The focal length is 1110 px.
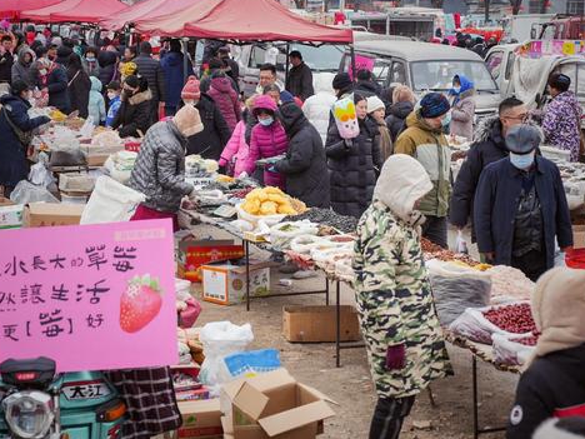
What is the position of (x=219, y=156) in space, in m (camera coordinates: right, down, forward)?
(-0.91, -0.77, 13.80)

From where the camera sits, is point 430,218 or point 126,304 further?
point 430,218

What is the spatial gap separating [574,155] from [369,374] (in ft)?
21.8

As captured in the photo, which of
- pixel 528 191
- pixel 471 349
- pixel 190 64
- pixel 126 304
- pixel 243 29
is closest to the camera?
pixel 126 304

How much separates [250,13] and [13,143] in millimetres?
4148

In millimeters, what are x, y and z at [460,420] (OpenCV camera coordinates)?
(1144, 1369, 7573)

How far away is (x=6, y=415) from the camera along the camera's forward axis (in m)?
4.69

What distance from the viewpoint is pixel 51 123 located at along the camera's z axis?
53.2 feet

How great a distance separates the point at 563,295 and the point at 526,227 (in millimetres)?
3762

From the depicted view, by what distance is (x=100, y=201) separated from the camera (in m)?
8.42

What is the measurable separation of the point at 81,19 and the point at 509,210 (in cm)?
1759

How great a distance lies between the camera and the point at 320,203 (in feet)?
35.7

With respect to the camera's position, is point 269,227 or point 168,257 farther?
point 269,227

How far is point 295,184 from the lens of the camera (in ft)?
35.5

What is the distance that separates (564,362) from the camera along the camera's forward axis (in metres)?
4.14

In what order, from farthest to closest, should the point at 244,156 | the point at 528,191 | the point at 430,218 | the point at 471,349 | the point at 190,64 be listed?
the point at 190,64 → the point at 244,156 → the point at 430,218 → the point at 528,191 → the point at 471,349

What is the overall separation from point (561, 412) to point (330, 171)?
7.15 m

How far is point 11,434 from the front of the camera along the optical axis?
15.4 feet

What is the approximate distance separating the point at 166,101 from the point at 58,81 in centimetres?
191

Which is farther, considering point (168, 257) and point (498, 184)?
point (498, 184)

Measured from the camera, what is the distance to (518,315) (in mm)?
6583

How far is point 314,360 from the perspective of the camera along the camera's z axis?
8826mm

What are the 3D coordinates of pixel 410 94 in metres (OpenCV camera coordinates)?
(1.40, -1.48, 13.16)
